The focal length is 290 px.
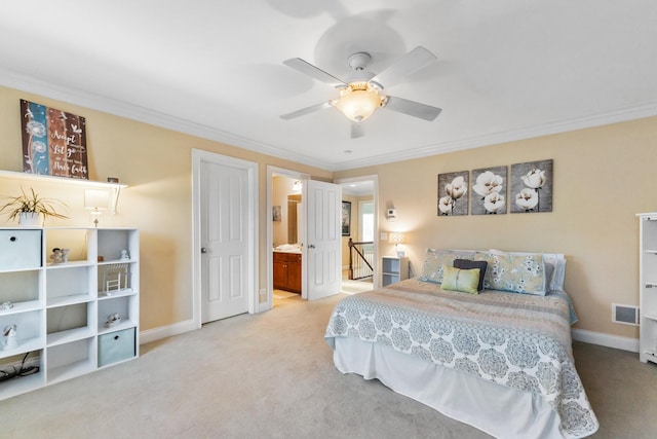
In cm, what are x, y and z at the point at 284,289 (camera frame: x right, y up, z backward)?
(-85, -136, -563)

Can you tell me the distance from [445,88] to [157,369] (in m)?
3.53

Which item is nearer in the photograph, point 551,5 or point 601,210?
point 551,5

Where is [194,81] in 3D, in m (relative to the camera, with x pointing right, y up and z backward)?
(-1.14, 1.17, -2.46)

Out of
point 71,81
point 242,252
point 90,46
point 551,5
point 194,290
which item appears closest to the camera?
point 551,5

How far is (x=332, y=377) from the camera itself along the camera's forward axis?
245 cm

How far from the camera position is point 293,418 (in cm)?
192

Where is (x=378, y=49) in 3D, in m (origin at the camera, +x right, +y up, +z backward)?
(0.34, 1.16, -1.98)

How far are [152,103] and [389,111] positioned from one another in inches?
95.2

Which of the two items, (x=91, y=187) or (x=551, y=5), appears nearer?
(x=551, y=5)

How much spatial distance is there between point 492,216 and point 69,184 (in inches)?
185

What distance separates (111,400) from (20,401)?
2.06 feet

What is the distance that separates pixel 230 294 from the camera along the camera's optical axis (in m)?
4.02

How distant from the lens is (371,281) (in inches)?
268

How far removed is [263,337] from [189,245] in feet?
4.60

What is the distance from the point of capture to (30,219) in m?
2.27

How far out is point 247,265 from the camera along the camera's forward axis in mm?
4203

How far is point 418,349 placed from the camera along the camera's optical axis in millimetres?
2127

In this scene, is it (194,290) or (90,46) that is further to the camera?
(194,290)

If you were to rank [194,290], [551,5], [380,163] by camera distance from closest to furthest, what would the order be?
[551,5]
[194,290]
[380,163]

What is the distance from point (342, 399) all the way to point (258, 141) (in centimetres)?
334

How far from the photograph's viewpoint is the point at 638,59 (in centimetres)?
209

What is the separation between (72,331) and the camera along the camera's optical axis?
259 cm
